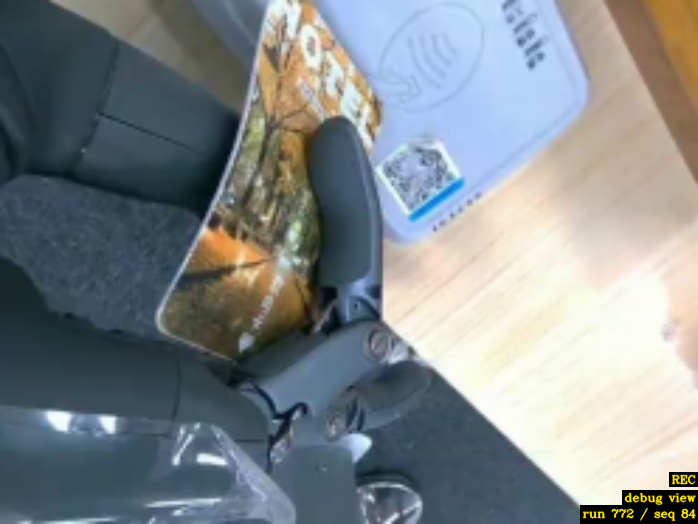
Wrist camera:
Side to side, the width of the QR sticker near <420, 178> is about 2.2 cm.
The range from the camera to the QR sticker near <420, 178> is 16.1 cm.
